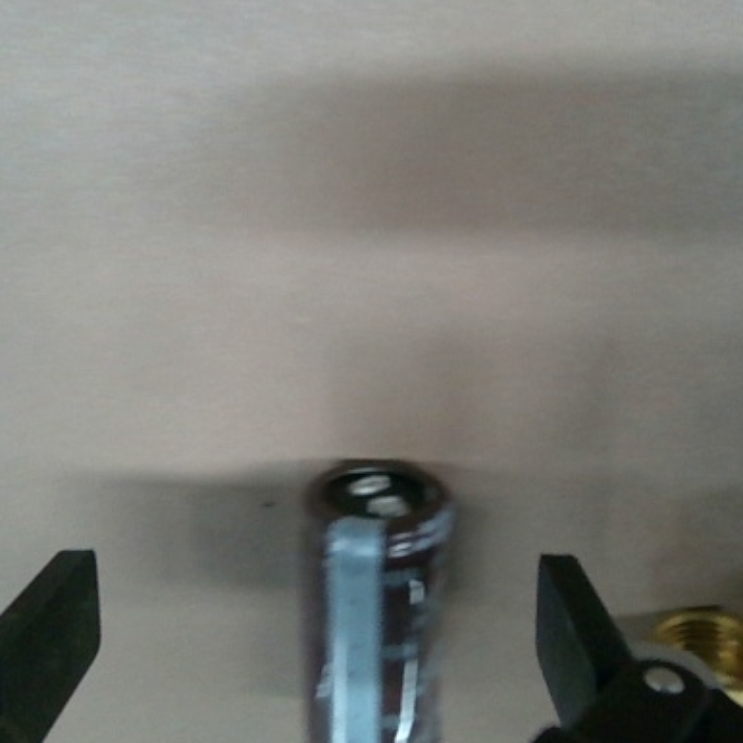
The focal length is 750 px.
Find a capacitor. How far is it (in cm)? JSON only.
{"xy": [382, 514], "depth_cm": 14.1}
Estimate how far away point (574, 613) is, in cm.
12.4
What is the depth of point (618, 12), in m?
0.137
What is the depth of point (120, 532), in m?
0.175
